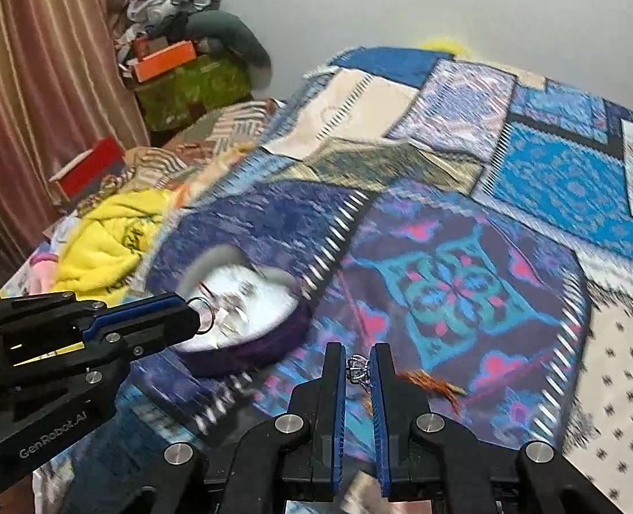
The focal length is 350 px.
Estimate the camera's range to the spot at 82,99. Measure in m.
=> 1.41
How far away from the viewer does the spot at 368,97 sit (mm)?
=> 606
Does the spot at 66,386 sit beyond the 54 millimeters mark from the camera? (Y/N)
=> Y
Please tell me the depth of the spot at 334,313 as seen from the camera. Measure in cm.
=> 26
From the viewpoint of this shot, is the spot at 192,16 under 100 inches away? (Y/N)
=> Y
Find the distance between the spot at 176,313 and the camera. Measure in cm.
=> 16
